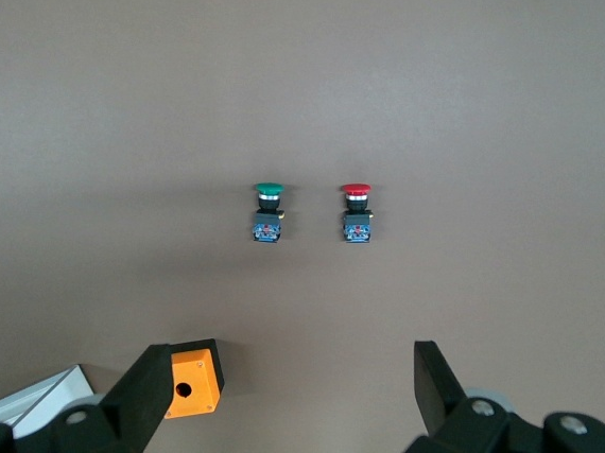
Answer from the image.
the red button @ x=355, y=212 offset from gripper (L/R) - Right by 6.1 cm
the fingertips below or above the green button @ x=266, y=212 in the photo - Below
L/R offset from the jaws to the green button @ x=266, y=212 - Left by 5.9 cm
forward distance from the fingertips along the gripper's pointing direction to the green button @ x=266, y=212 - 40.1 cm
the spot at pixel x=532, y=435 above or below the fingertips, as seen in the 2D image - Below
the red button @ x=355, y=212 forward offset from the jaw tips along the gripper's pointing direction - 40.1 cm
